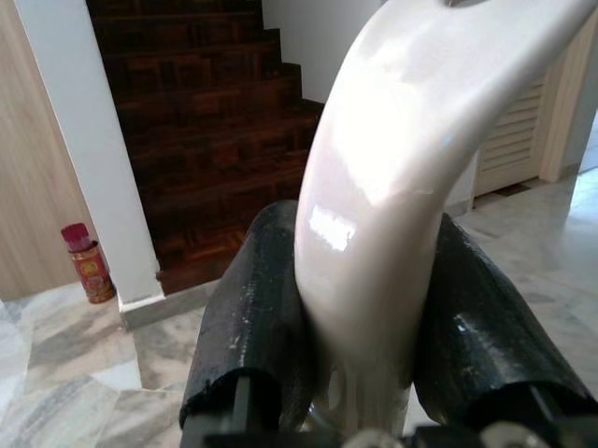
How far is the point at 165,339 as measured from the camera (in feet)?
3.955

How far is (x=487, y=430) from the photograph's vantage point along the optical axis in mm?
78

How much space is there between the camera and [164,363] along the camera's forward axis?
43.78 inches

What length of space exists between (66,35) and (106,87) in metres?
0.133

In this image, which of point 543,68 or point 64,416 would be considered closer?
point 543,68

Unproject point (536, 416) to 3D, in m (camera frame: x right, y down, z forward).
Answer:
(0.050, 0.042, 0.080)

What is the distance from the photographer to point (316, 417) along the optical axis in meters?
0.070

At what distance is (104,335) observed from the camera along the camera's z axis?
1247mm

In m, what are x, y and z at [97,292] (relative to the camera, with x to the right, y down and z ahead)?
(-0.738, 0.274, 1.389)

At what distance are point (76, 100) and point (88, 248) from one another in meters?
0.590

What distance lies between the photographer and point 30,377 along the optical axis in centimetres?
111.4

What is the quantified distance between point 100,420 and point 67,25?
3.192 ft

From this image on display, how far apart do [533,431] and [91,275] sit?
1512 millimetres

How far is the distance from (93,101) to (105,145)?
113 mm

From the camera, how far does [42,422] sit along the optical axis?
97.6cm

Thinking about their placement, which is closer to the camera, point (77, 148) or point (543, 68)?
point (543, 68)

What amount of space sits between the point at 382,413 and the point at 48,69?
3.614 ft

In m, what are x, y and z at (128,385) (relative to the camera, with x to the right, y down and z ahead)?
(-0.475, 0.467, 1.055)

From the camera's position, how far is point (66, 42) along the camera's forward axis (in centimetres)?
89.5

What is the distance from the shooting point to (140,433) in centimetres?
91.8
